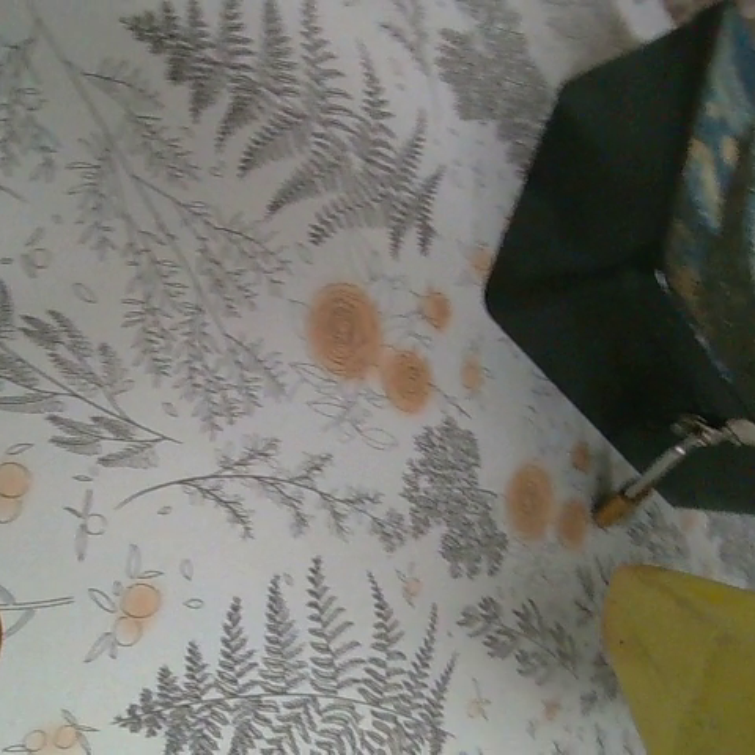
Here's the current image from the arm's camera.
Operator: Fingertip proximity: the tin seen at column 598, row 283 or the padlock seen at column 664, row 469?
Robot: tin
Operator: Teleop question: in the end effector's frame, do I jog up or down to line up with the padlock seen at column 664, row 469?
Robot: down
